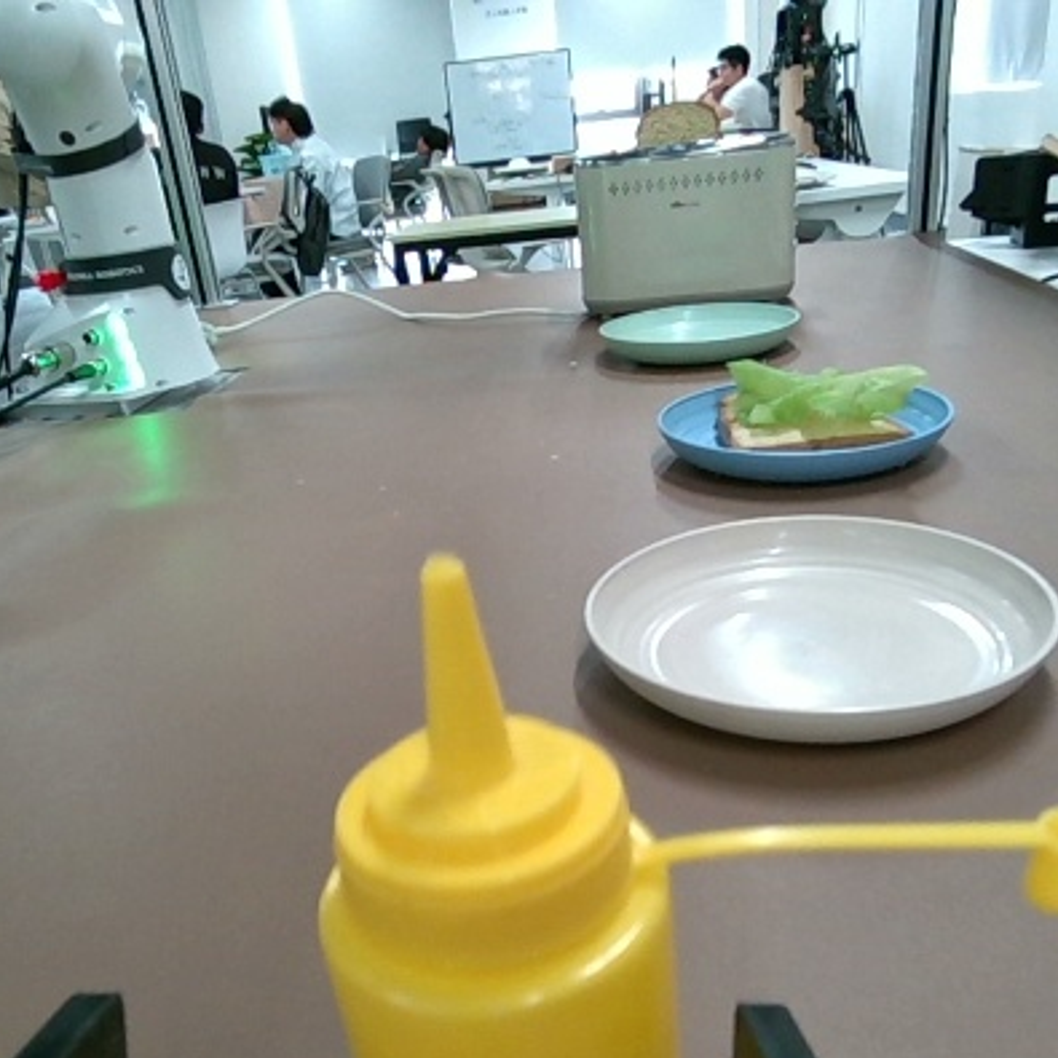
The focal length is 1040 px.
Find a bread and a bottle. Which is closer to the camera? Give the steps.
Bread: pixel (842, 429), depth ~ 67.5 cm
Bottle: pixel (496, 925), depth ~ 12.0 cm
Depths: 12.0 < 67.5
Closer: bottle
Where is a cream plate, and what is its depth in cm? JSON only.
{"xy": [826, 628], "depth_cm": 47.2}
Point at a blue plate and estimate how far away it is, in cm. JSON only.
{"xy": [689, 421], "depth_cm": 75.2}
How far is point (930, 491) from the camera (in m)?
0.631
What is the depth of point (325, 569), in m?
0.619
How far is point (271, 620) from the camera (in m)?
0.558
